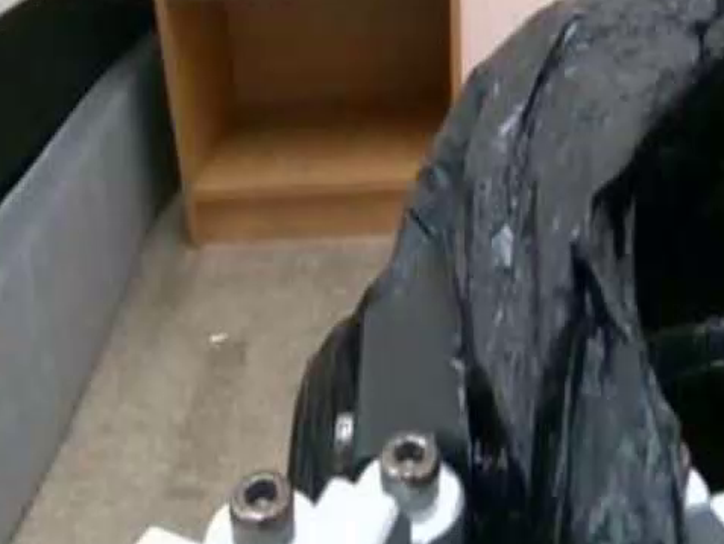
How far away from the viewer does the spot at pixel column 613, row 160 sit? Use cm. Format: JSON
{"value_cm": 12.8}
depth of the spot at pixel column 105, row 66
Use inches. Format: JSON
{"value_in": 41.8}
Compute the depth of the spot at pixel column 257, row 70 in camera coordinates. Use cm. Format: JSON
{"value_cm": 132.0}
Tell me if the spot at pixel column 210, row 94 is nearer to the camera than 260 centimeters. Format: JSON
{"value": true}
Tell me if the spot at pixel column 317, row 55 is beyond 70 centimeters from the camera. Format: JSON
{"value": true}
